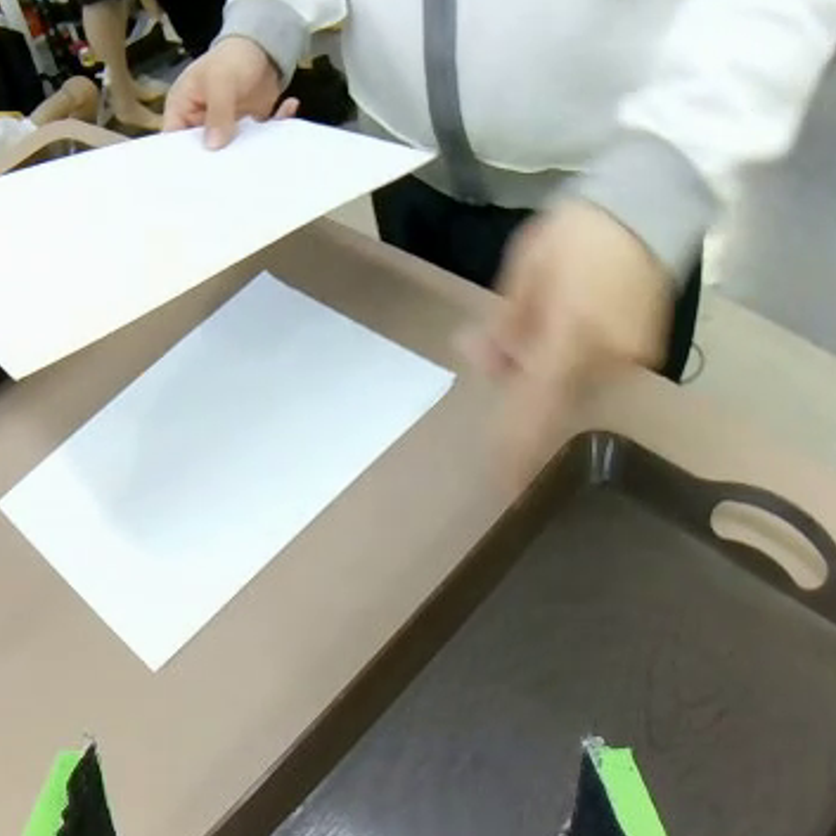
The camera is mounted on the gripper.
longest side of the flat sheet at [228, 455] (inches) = 12
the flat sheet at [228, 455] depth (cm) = 62
